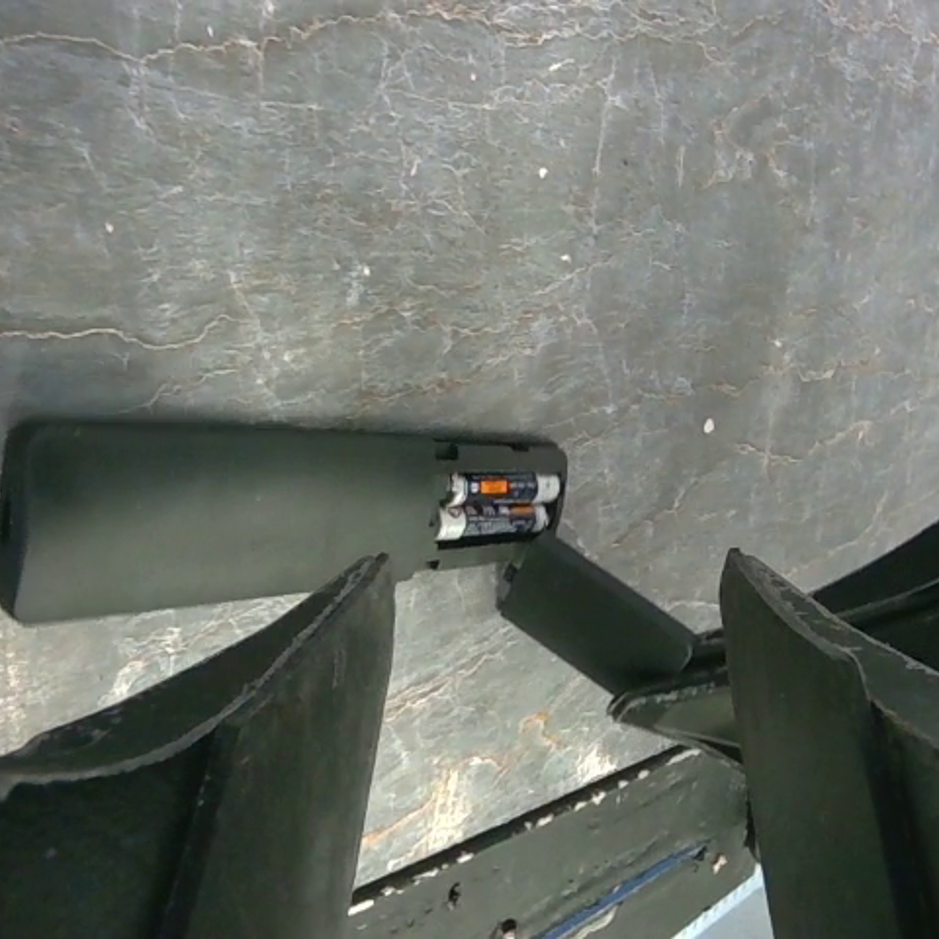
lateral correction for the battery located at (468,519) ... left
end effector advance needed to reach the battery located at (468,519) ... 5.8 cm
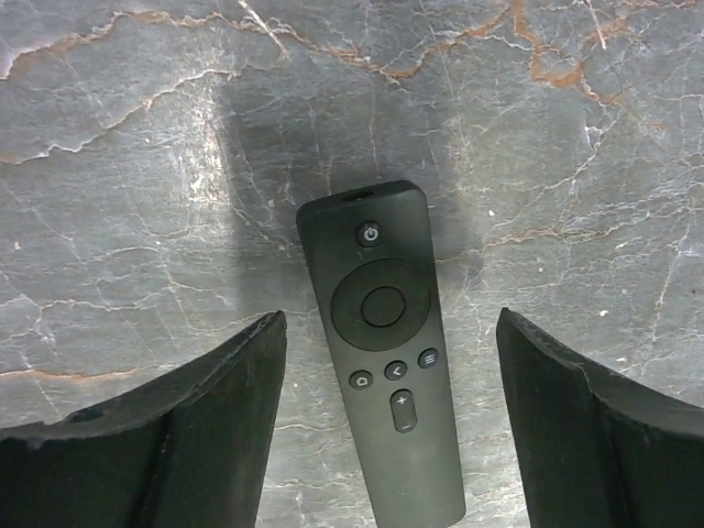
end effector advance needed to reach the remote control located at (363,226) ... 1.4 cm
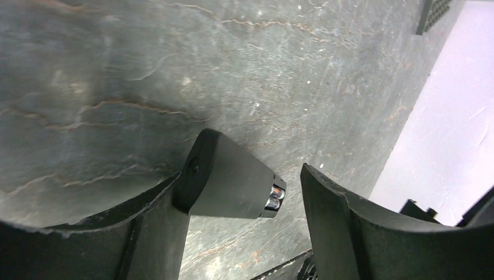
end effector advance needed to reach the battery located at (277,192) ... 1.9 cm
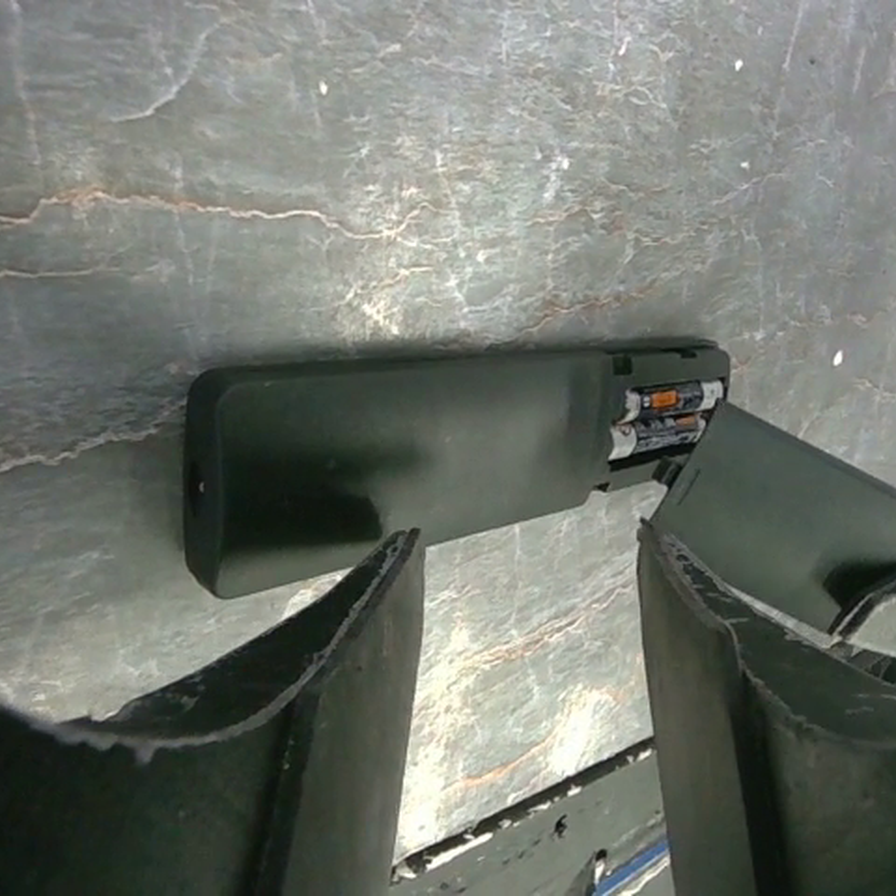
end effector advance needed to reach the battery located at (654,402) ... 5.9 cm
